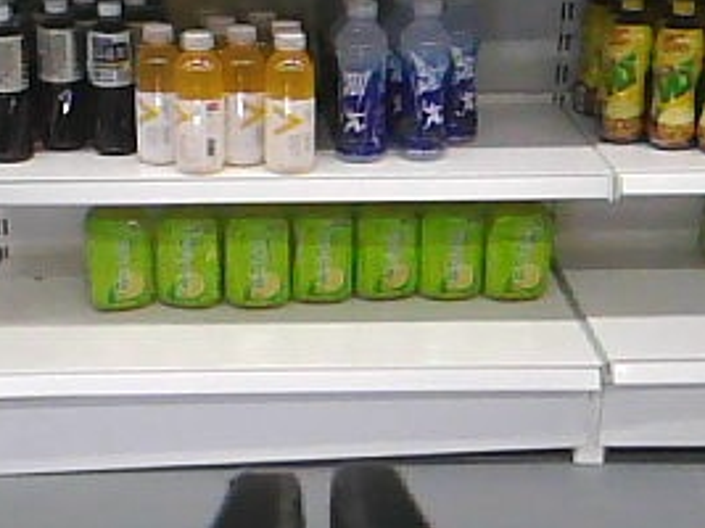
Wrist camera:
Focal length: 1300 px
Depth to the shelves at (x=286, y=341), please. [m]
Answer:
1.839 m
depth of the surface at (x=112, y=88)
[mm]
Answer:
1749 mm
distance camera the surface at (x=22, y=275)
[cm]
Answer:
200.3 cm
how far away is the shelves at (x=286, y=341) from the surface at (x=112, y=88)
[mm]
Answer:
426 mm
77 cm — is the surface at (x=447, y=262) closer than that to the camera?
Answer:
no
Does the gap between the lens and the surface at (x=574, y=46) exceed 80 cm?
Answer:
yes
